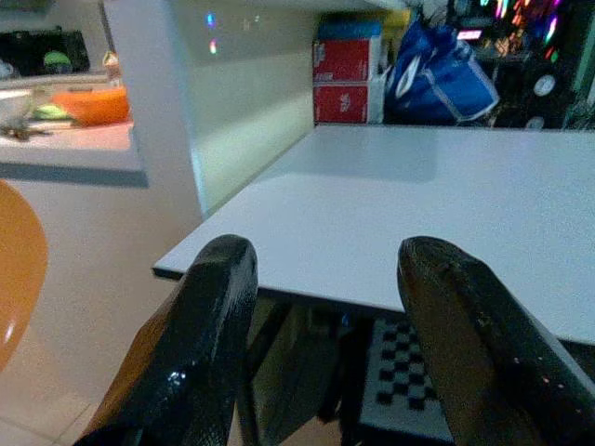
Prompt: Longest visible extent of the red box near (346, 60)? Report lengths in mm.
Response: 166 millimetres.

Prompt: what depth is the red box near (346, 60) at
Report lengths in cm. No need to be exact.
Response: 94 centimetres.

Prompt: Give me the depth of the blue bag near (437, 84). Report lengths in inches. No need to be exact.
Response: 37 inches.

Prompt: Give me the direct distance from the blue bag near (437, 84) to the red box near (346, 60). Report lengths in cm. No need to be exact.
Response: 24 centimetres.

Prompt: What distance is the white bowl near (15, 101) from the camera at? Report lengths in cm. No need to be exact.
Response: 84 centimetres.

